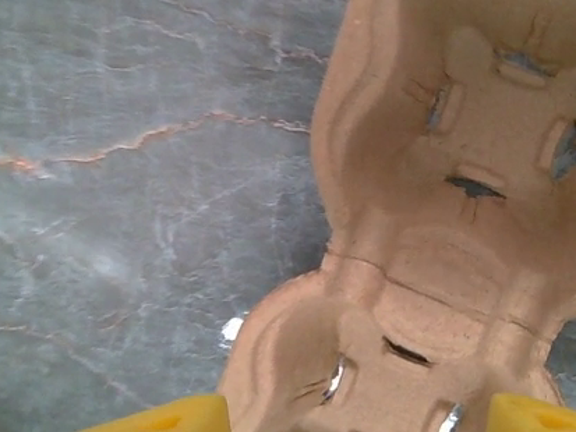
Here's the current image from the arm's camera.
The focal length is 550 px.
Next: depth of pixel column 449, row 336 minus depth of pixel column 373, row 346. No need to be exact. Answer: -5 cm
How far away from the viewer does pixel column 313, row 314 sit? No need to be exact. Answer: 18 cm
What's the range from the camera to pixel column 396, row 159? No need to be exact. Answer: 18 cm
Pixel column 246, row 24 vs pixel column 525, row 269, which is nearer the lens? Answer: pixel column 525, row 269
